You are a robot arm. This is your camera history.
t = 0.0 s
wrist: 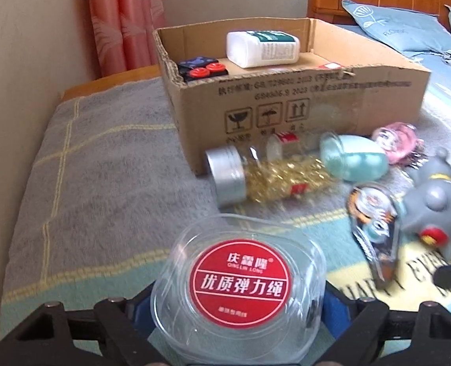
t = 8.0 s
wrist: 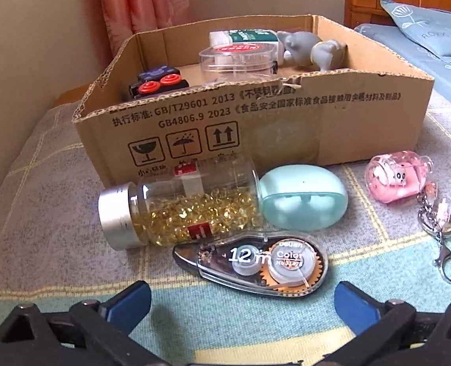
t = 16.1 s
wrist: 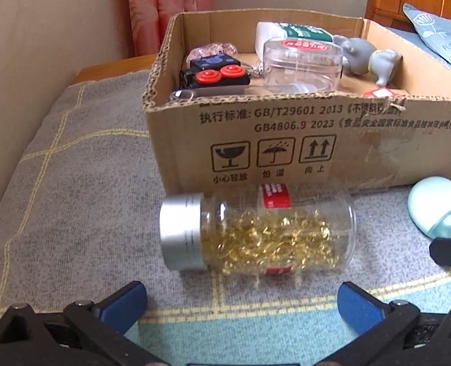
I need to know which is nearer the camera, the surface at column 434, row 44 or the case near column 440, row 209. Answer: The case near column 440, row 209 is closer to the camera.
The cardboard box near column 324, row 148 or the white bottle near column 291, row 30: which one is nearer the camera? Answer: The cardboard box is closer.
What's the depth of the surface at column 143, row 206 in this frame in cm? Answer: It's about 18.3 cm away.
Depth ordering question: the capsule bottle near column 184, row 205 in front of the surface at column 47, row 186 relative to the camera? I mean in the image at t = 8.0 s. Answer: yes
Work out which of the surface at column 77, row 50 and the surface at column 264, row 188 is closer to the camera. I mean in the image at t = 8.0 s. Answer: The surface at column 264, row 188 is closer to the camera.
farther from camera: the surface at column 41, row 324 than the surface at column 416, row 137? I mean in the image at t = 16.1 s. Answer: no
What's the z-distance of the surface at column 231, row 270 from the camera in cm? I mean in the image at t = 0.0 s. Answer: It's roughly 12.0 cm from the lens.
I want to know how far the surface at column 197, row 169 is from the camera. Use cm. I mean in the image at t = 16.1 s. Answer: Maybe 15.5 cm.
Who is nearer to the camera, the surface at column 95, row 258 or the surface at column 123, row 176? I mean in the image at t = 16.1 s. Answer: The surface at column 95, row 258, it seems.
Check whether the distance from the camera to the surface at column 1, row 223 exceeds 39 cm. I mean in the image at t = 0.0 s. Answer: no
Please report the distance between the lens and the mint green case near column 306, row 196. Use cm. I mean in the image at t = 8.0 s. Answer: Close to 17.1 cm.
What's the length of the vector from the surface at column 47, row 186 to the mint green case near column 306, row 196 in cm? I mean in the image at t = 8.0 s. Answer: Looks like 22.0 cm.
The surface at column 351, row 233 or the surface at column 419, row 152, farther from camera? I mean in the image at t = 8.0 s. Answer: The surface at column 419, row 152 sits farther back.
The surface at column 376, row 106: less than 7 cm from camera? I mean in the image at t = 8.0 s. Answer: no
